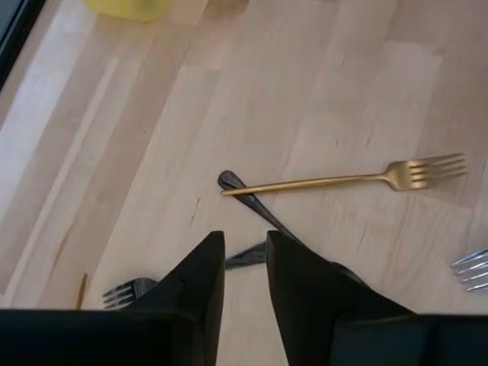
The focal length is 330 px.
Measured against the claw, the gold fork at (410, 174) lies right.
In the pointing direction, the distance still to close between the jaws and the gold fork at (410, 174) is 150 millimetres.
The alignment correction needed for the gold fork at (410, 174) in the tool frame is 145 millimetres right and 23 millimetres down.
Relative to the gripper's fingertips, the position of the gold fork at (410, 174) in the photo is higher.
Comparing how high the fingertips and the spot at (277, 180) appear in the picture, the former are lower.
